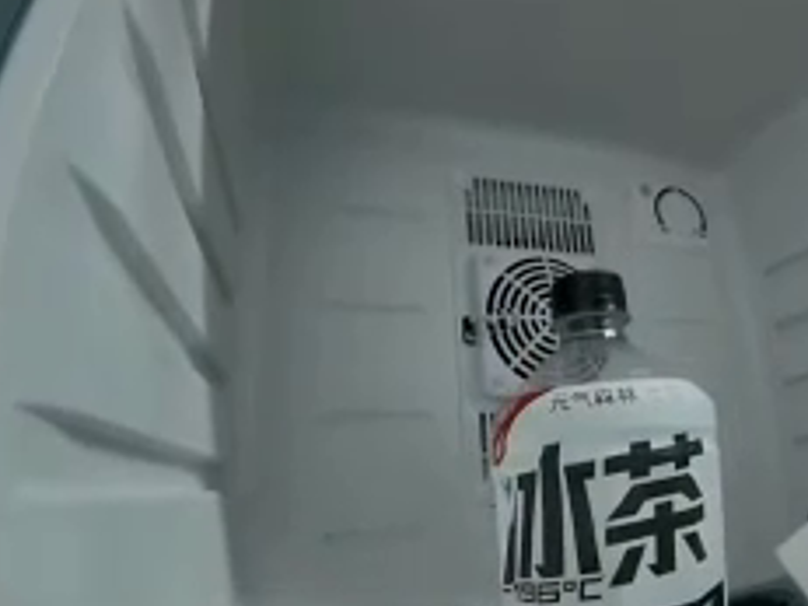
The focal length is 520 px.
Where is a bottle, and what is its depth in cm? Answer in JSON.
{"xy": [606, 453], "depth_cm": 15.8}
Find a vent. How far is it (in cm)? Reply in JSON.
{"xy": [529, 218], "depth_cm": 32.1}
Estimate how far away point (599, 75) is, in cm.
28.7
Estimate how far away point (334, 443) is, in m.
0.271
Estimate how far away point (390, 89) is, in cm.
28.0
